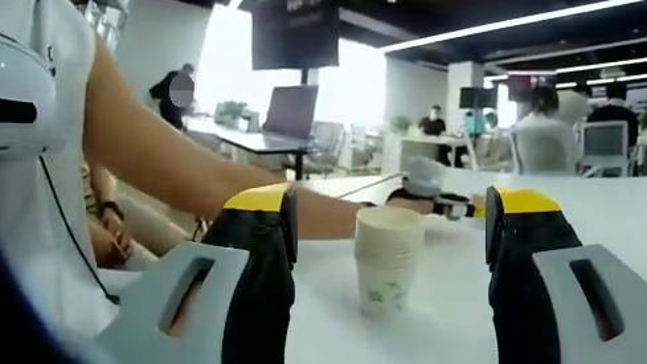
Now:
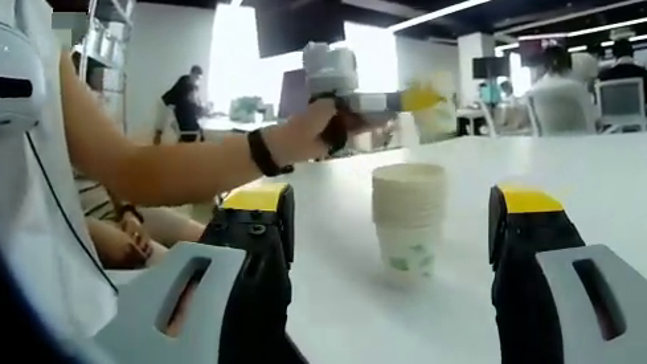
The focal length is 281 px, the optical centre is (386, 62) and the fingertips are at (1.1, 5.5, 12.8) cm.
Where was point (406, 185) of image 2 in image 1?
[386, 232]
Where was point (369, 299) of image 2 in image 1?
[347, 325]
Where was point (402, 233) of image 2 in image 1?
[380, 272]
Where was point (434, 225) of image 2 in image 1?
[409, 267]
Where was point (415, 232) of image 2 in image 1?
[391, 272]
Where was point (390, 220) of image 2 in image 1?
[370, 258]
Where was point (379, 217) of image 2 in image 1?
[359, 254]
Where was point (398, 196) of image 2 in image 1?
[378, 240]
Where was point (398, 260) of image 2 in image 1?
[375, 292]
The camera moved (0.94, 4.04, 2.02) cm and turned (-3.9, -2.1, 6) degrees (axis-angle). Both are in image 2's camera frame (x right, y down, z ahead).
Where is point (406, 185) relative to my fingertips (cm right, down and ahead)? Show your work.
Same point in image 1: (386, 232)
Lens distortion: too large to triangulate
Estimated depth ≈ 22.5 cm
Right of the camera ≈ 1.8 cm
Down from the camera ≈ 10.7 cm
Offset = (right, down, depth) - fingertips = (1.8, 10.7, 22.5) - (1.1, 5.5, 12.8) = (0.7, 5.2, 9.7) cm
Between the fingers? no
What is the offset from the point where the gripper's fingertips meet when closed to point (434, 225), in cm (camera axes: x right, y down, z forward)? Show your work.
Same point in image 1: (409, 267)
Lens distortion: too large to triangulate
Estimated depth ≈ 22.3 cm
Right of the camera ≈ 4.4 cm
Down from the camera ≈ 15.0 cm
Offset = (right, down, depth) - fingertips = (4.4, 15.0, 22.3) - (1.1, 5.5, 12.8) = (3.3, 9.5, 9.5) cm
Between the fingers? no
